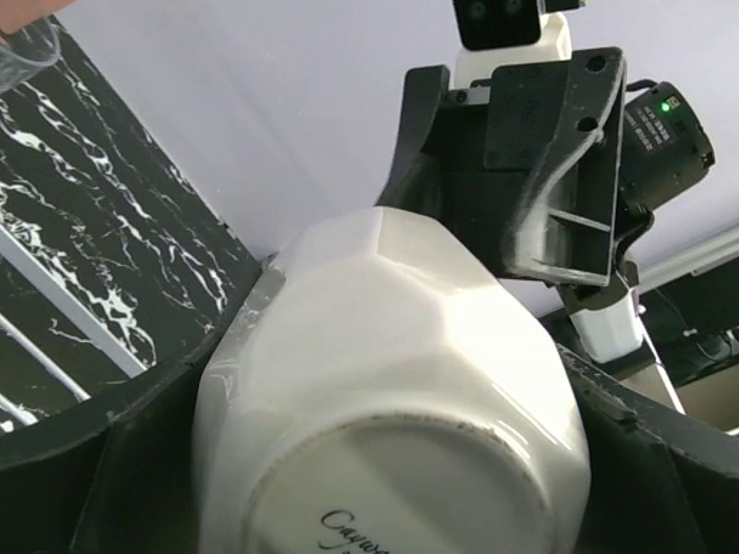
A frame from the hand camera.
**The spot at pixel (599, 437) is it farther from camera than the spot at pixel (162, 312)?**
no

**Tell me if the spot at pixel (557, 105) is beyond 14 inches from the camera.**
no

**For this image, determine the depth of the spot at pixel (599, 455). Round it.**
4 inches

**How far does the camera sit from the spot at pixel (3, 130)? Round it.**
18 inches

